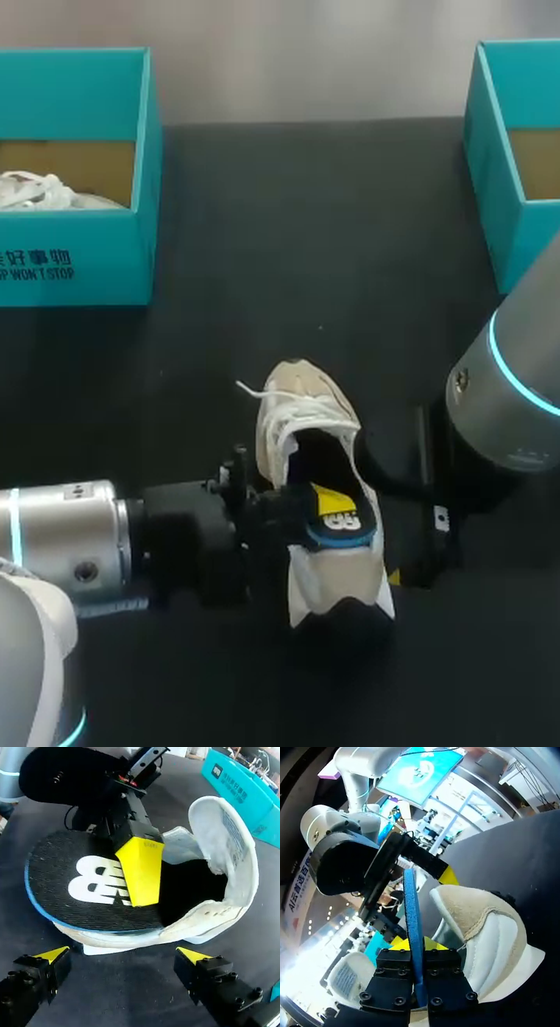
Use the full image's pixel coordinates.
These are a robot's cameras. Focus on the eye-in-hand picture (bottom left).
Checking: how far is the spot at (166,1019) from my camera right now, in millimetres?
roughly 146 mm
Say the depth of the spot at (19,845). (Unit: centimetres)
roughly 21.2 cm
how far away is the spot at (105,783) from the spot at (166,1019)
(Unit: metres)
roughly 0.286 m
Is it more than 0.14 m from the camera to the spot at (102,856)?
no
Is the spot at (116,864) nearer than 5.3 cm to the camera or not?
no
